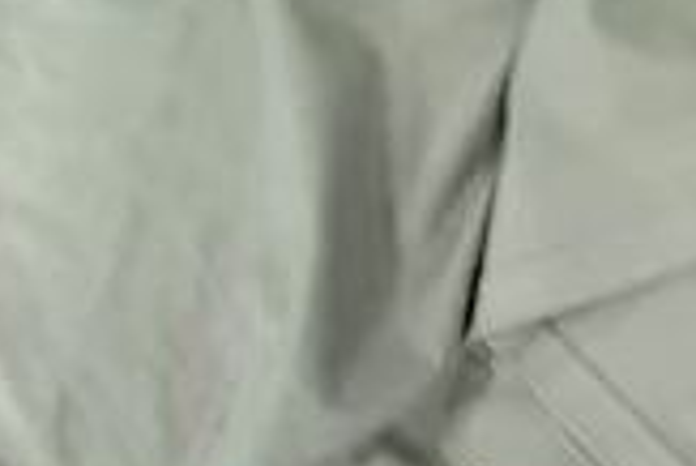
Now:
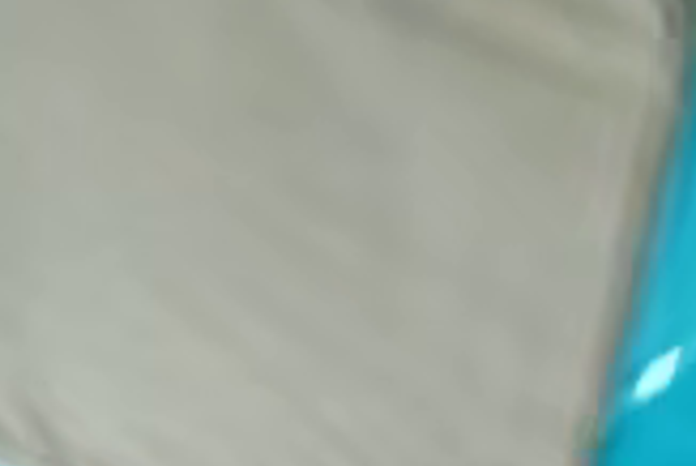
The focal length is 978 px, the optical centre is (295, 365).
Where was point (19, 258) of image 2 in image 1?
out of view
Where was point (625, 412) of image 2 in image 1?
out of view
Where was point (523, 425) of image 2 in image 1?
out of view
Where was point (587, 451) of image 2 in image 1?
out of view
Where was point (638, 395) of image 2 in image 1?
out of view
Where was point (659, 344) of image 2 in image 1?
out of view
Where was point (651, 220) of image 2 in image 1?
out of view
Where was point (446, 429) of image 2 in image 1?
out of view
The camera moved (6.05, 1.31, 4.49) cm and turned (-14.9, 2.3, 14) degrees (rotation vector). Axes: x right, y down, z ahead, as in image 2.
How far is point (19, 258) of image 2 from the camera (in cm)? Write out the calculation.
Match in image 1: out of view, so can't triangulate
Estimated depth ≈ 36.7 cm
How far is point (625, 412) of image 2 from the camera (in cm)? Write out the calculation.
Match in image 1: out of view, so can't triangulate
Estimated depth ≈ 29.6 cm
